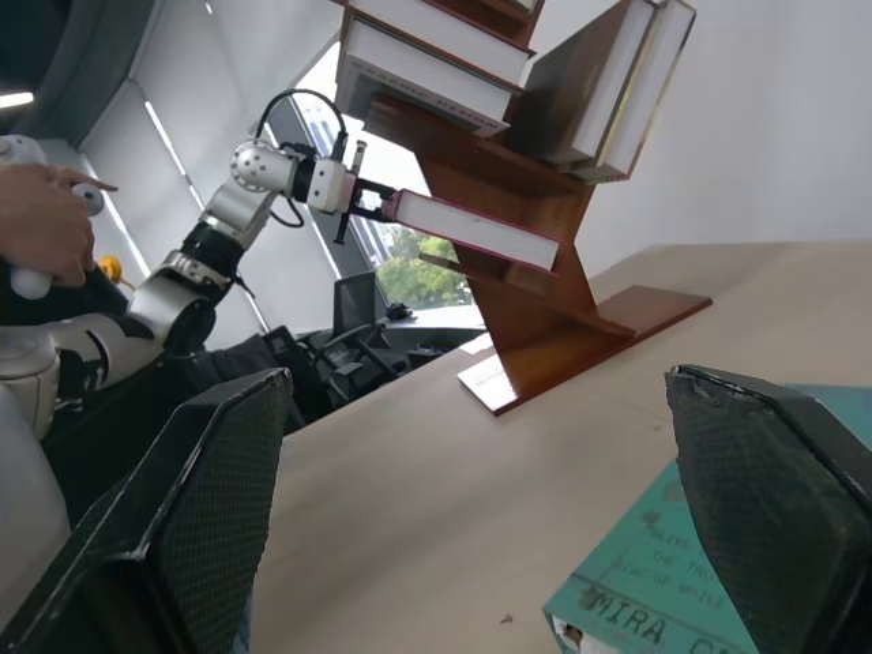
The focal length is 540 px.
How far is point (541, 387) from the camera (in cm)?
58.0
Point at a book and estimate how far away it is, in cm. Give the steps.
Pixel: (477, 229)
Edges: (391, 202), (555, 257)
Size in pixels = sqrt((555 - 391)^2 + (257 - 202)^2) = 173 px
Physical size ≈ 16.3 cm
Distance = focal length * physical size / size in pixels = 540 * 16.3 / 173 = 50.9 cm
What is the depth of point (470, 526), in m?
0.419
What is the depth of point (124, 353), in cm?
47.6
